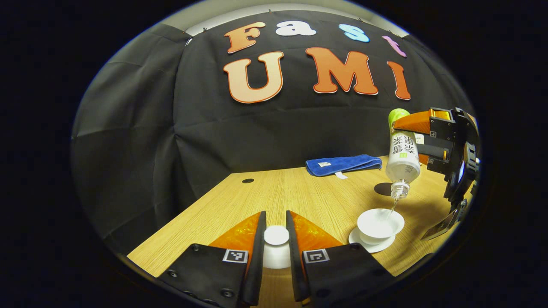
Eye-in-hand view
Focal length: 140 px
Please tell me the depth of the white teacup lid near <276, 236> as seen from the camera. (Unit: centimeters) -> 9.8
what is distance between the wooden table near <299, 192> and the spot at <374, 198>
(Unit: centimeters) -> 23.8
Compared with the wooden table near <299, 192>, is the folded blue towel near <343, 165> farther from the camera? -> yes
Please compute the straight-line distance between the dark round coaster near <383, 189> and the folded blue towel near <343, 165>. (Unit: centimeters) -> 24.4
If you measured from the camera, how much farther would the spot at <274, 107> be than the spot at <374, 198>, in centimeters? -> 30.6
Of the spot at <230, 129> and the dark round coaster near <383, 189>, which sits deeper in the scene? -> spot at <230, 129>
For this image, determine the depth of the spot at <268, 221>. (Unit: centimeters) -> 28.1
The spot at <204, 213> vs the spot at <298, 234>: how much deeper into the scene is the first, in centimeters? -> 21.5
